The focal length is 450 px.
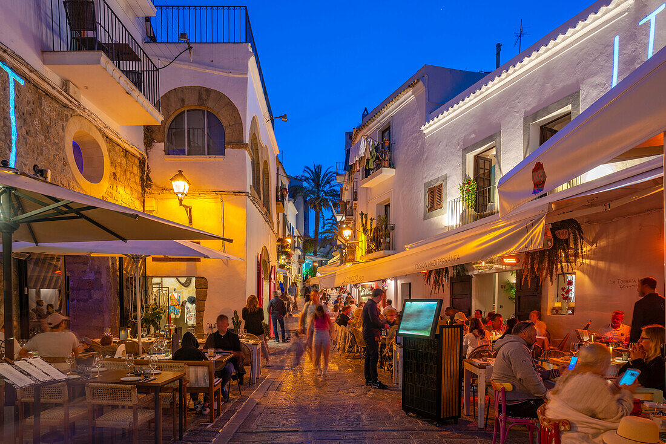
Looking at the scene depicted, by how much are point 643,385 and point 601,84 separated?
5809 mm

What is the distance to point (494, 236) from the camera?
641 centimetres

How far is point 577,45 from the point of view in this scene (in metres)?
9.10

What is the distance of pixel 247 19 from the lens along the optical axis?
1322 cm

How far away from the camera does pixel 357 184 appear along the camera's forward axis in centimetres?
2420

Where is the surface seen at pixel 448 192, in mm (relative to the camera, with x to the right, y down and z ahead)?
(3490, -902, 13633)

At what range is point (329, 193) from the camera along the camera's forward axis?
153ft

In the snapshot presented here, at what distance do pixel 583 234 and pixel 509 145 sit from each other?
9.56 feet

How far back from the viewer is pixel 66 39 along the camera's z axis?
855 centimetres

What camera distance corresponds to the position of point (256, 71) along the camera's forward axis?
14797mm

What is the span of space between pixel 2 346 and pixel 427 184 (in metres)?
11.9

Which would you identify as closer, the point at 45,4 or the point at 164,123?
the point at 45,4

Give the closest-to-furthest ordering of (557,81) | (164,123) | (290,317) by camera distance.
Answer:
(557,81) → (164,123) → (290,317)

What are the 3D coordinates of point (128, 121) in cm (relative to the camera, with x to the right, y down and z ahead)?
(-478, -236, 1059)

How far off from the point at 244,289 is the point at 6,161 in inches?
293

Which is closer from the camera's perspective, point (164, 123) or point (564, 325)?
point (564, 325)

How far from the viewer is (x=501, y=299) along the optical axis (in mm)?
13602

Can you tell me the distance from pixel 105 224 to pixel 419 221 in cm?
1106

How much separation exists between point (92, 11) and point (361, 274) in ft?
26.6

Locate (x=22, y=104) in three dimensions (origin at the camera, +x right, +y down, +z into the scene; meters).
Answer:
(-4.76, -1.80, 6.94)

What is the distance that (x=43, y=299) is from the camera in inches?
311

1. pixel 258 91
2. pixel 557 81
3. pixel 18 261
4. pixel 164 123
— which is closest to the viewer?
pixel 18 261
